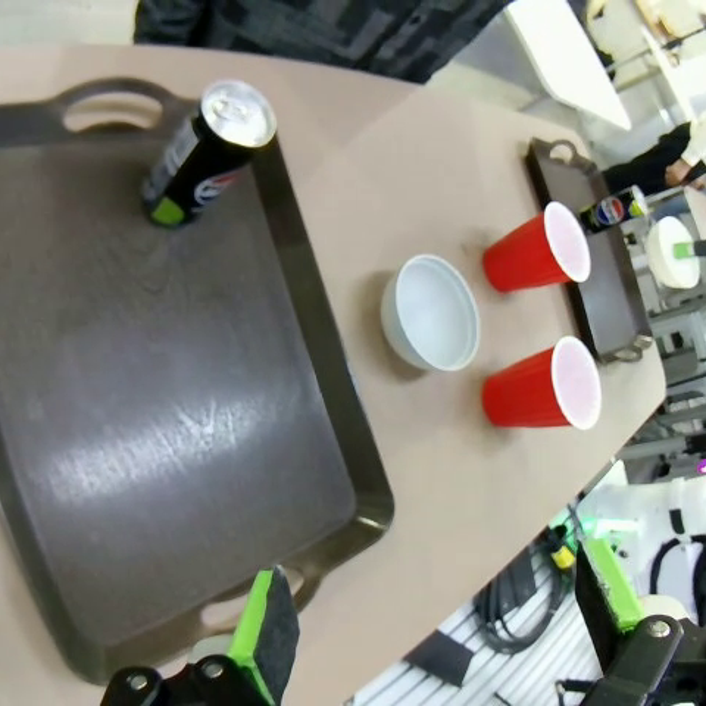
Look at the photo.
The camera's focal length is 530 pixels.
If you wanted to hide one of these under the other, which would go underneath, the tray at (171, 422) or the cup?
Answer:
the cup
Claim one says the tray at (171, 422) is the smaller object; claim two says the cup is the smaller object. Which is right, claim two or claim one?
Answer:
claim two
